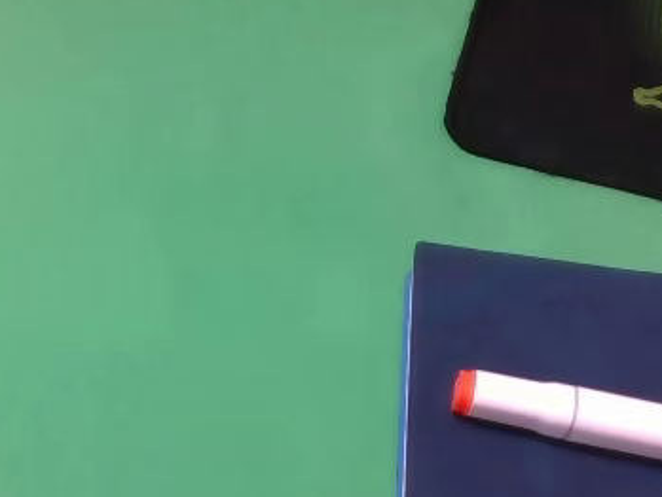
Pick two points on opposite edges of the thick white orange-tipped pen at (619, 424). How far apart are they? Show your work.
True size ≈ 1.8 cm
Endpoints: (614, 451), (625, 397)
Size in pixels = √((625 − 614)² + (451 − 397)²) = 55 px
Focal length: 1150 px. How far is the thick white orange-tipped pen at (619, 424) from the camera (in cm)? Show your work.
Distance from the camera = focal length × true size / size in pixels = 1150 × 1.8 / 55 = 37.6 cm
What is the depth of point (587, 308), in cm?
41.0
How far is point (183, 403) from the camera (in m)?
0.401
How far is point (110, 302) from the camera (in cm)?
42.2
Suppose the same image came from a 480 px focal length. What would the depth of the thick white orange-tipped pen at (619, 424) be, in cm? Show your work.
Distance from the camera = focal length × true size / size in pixels = 480 × 1.8 / 55 = 15.7 cm
